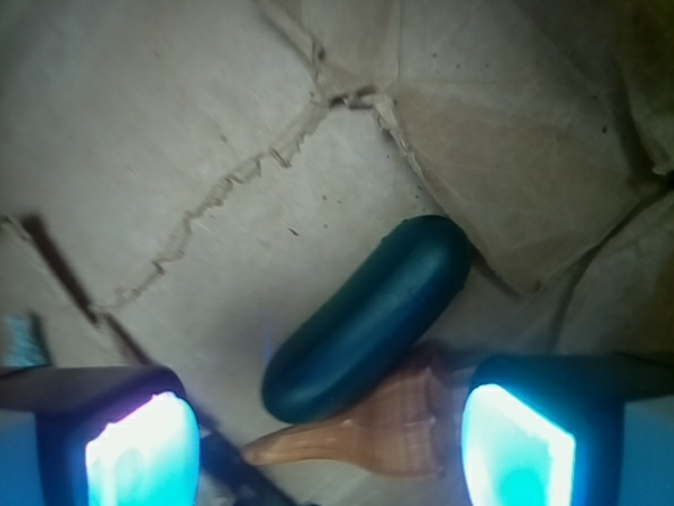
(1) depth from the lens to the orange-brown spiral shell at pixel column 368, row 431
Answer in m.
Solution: Approx. 0.104 m
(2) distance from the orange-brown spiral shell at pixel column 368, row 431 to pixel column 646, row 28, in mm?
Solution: Approx. 129 mm
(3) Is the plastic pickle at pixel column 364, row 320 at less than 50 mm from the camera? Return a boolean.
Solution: False
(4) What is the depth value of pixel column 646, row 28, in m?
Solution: Approx. 0.088 m
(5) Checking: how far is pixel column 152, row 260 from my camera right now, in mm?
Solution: Approx. 115 mm
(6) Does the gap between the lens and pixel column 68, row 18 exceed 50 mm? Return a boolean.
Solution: True
